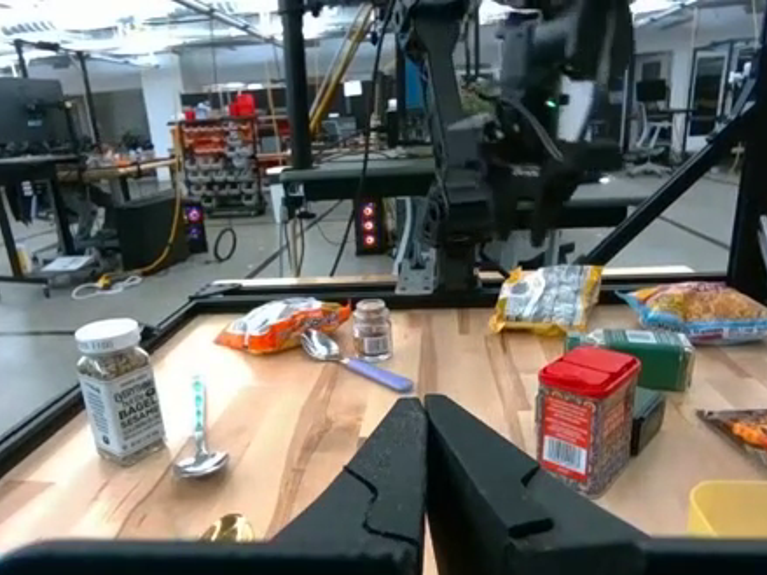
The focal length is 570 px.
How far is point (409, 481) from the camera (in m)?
0.071
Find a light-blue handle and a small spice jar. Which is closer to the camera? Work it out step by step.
Light-blue handle: pixel (400, 383), depth ≈ 54.5 cm
Small spice jar: pixel (112, 366), depth ≈ 42.5 cm
Depths: 42.5 < 54.5
Closer to the camera: small spice jar
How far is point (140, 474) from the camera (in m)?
0.432
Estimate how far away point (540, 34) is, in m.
0.494
